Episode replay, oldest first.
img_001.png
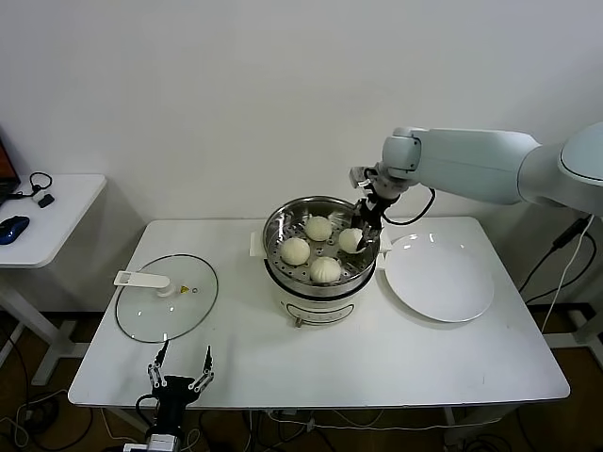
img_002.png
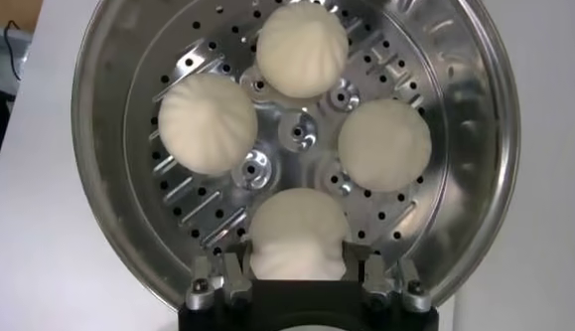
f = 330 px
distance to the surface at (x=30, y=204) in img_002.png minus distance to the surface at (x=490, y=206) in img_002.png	14.5 centimeters
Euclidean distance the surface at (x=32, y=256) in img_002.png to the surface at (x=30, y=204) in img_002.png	6.1 centimeters
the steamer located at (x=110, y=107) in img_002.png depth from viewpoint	22.2 centimeters
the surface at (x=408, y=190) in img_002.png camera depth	29.3 centimeters
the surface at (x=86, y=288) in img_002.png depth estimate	37.3 centimeters
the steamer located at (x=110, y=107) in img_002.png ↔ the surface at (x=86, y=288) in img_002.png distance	26.3 centimeters
